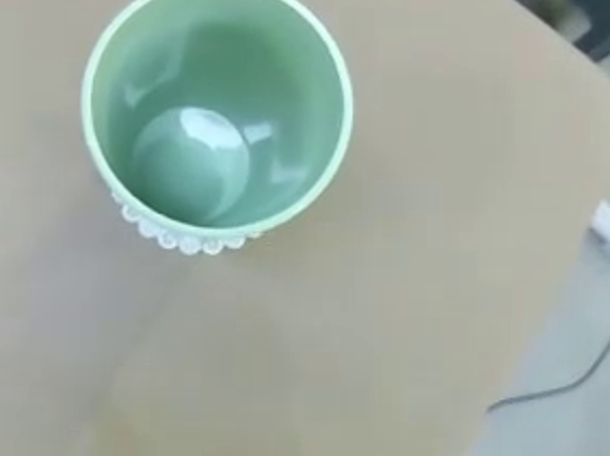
**Depth to the point at (x=535, y=307), please. [millimeters] No need to be exact.**
about 441 millimetres

**The point at (x=202, y=199): more than 1000 millimetres from the lens or not?**
no

**Find the distance between the point at (x=204, y=407) and the point at (x=241, y=454). [millimeters] No need to be exact.**
about 33 millimetres

**is the camera less than 800 millimetres away from the point at (x=204, y=407)**
yes

**Estimate the camera's range to the point at (x=35, y=154). [millimeters] No need to be exact.**
about 389 millimetres

